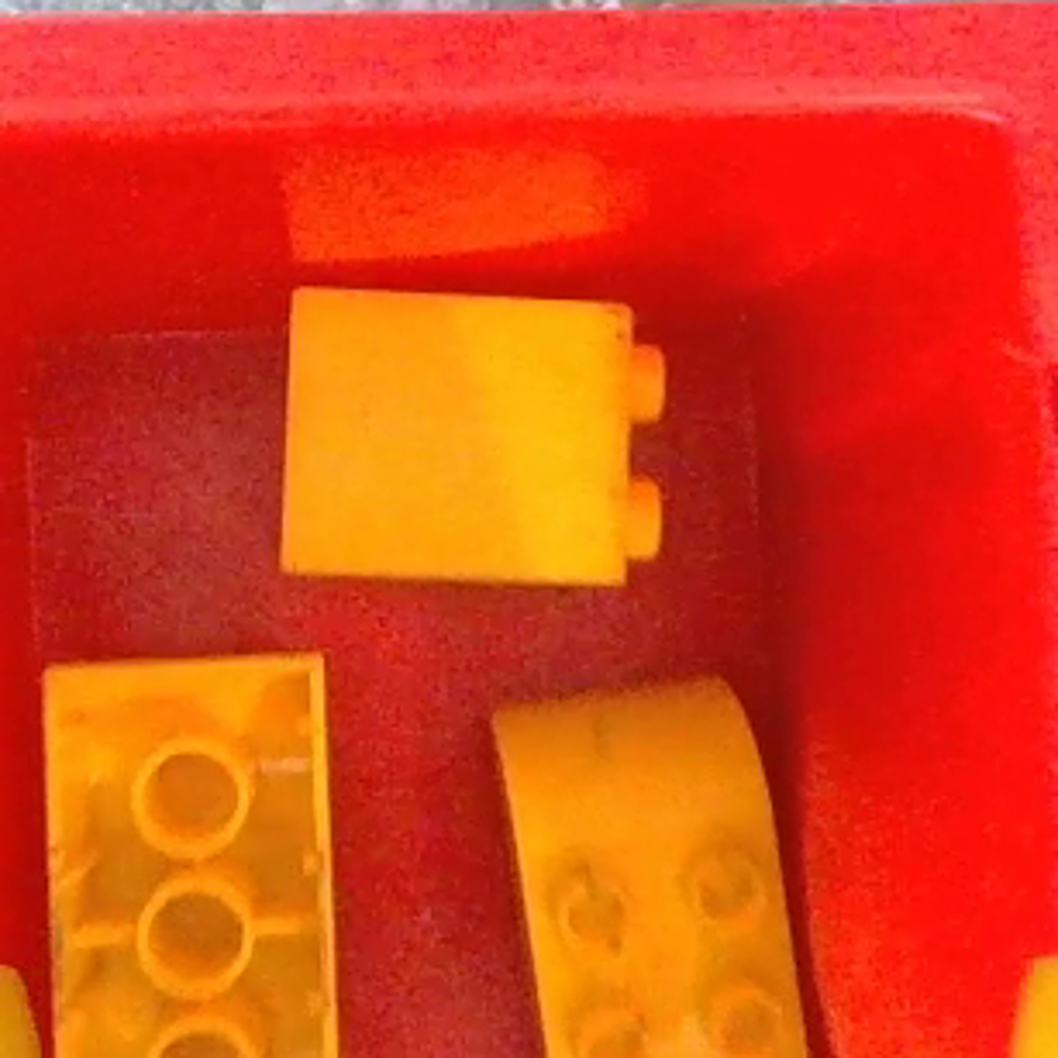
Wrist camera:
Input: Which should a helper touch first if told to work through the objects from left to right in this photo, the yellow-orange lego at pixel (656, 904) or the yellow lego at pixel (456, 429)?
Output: the yellow lego
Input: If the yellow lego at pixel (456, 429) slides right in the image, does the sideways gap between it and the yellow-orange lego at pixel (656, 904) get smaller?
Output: yes
